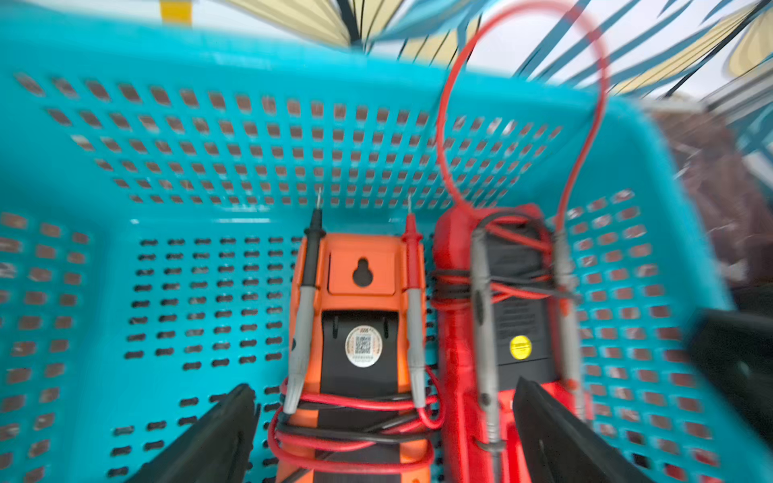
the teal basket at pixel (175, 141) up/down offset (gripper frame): up 6.9cm
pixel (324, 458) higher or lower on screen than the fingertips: lower
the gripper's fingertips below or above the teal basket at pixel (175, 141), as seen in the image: below
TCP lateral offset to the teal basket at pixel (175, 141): left 10.1cm
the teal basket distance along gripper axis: 7.3cm
